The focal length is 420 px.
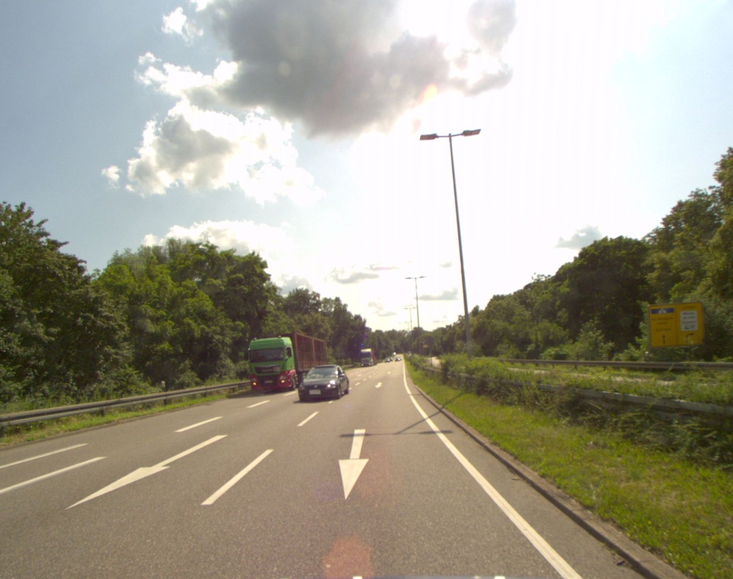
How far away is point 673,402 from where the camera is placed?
18.0 feet

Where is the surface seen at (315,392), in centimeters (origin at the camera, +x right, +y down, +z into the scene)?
(-214, 426, 1693)

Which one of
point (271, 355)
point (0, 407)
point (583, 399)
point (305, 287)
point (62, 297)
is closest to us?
point (583, 399)

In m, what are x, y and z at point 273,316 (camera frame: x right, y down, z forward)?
(-11.64, 3.50, 52.53)

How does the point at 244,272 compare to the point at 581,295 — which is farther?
the point at 581,295

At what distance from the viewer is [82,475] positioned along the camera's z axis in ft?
21.7

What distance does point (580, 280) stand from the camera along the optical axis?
6321 centimetres

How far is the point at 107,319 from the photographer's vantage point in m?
18.5

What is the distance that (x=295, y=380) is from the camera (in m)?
26.7

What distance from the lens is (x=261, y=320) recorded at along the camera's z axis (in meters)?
44.7

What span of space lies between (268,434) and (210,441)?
1370 mm

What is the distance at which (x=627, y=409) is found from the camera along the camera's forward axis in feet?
20.4

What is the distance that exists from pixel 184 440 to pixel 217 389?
14.1m

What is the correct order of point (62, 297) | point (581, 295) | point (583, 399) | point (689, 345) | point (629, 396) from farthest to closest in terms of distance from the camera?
point (581, 295), point (689, 345), point (62, 297), point (583, 399), point (629, 396)

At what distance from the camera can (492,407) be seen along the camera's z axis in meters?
11.3

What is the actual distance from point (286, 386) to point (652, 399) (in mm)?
21725

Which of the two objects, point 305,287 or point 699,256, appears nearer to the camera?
point 699,256

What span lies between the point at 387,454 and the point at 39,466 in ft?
22.5

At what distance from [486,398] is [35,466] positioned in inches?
450

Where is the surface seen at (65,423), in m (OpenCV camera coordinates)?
(-9.67, 4.25, 12.74)

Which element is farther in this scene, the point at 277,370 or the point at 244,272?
the point at 244,272

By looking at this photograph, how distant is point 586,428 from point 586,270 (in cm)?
6167

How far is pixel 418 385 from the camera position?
76.8 feet
